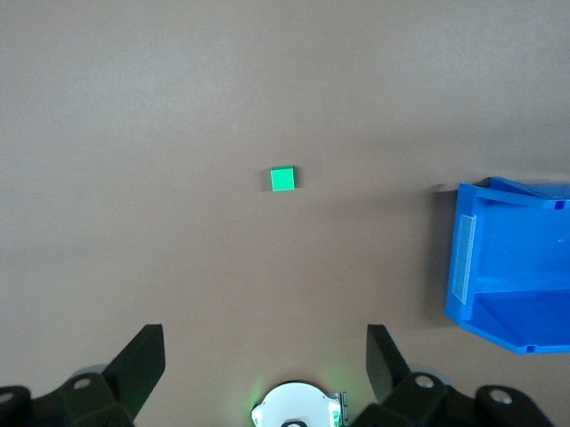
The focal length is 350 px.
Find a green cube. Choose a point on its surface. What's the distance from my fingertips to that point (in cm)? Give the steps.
Where the fingertips would meet: at (266, 347), depth ≈ 16.4 cm
Green cube: at (281, 173), depth ≈ 53.7 cm
Ahead = object depth - fingertip depth = 53.7 - 16.4 = 37.3 cm
Right of the fingertips ≈ 0.1 cm
Down from the fingertips ≈ -13.0 cm
Total distance = √(ahead² + right² + down²) = √(37.3² + 0.1² + (-13.0)²) = 39.5 cm
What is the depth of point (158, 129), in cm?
53.3
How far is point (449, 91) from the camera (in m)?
0.516
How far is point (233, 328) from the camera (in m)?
0.640
